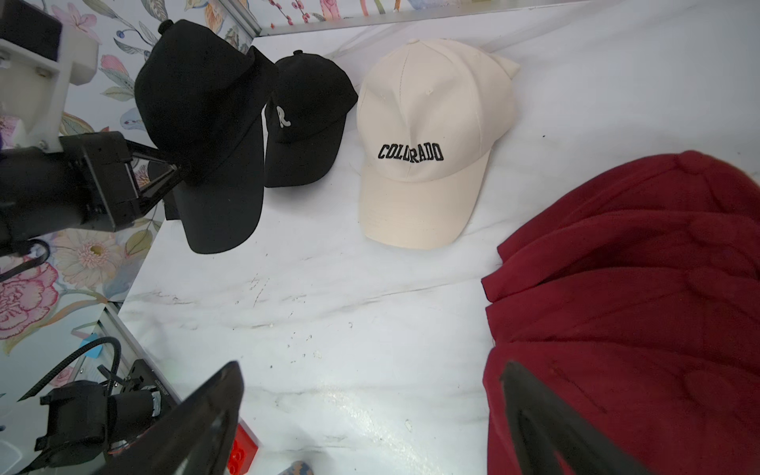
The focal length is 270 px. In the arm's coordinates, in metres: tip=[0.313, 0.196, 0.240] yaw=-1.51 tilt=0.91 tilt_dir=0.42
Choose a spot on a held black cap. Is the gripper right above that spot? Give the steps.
Held black cap: pixel (197, 103)
Where the gripper would land: (458, 352)
Error right in the picture ≈ -0.192 m
Error up in the picture ≈ 0.207 m
Picture right, in the arm's axes = (cos(yaw), sin(yaw)) = (cos(-1.51), sin(-1.51)) = (0.061, -0.998)
Picture up, in the arm's axes = (-sin(yaw), cos(yaw)) = (0.998, 0.061)
Move = error right × picture right + error up × picture up = -0.192 × (0.061, -0.998) + 0.207 × (0.998, 0.061) = (0.195, 0.204) m
New position = tip + move = (0.313, 0.196) + (0.195, 0.204) = (0.508, 0.400) m
Length of the move = √(0.195² + 0.204²) = 0.282 m
Lined up (within 0.02 m)? 0.282 ≥ 0.02, so no
